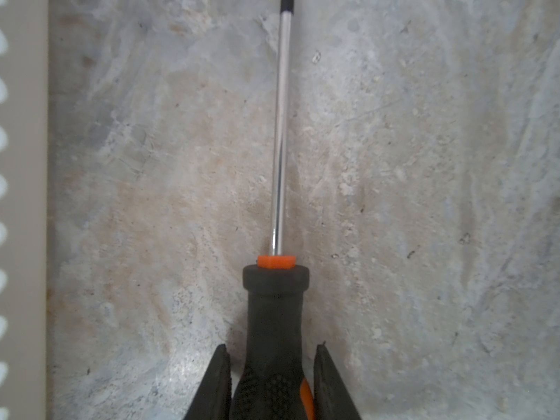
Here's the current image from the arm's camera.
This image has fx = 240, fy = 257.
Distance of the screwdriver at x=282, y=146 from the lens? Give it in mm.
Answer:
Roughly 95 mm from the viewpoint.
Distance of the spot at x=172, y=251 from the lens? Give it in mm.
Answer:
Roughly 99 mm from the viewpoint.
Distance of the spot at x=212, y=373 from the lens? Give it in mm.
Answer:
Roughly 76 mm from the viewpoint.
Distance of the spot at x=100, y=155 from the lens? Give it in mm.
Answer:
Roughly 101 mm from the viewpoint.
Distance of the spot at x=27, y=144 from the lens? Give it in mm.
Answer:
Roughly 90 mm from the viewpoint.
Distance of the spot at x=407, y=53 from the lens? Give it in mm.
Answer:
Roughly 98 mm from the viewpoint.
